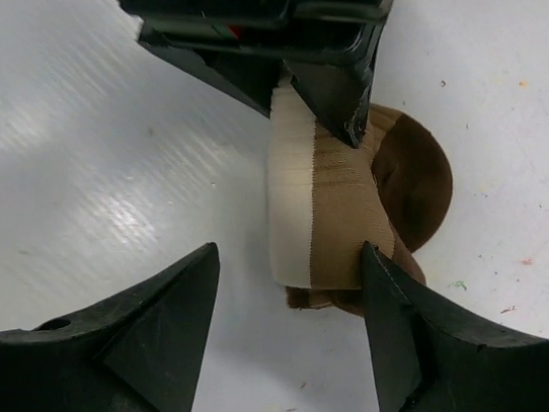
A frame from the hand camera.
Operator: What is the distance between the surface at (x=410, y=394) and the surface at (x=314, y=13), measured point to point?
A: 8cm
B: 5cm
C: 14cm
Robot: A
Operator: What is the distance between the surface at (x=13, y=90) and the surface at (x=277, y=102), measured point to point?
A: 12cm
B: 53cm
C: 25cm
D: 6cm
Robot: A
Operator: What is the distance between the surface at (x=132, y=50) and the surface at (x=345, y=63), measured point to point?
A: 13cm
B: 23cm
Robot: A
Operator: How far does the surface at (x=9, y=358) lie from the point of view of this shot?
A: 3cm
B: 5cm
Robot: B
